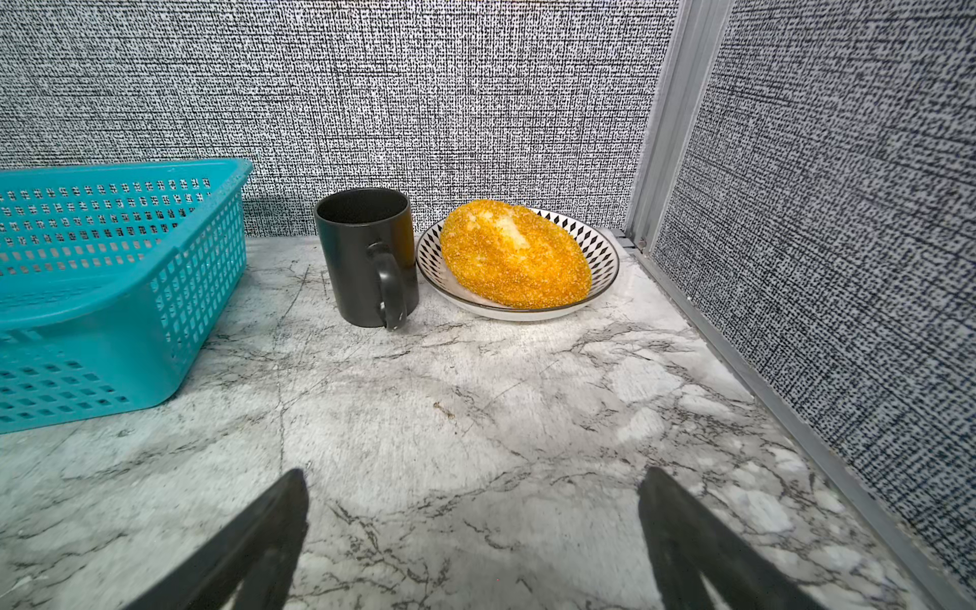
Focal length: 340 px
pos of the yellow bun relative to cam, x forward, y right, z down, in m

(0.305, 0.035, -0.035)

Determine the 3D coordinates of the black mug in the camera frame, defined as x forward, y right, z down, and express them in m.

(0.278, -0.091, -0.032)

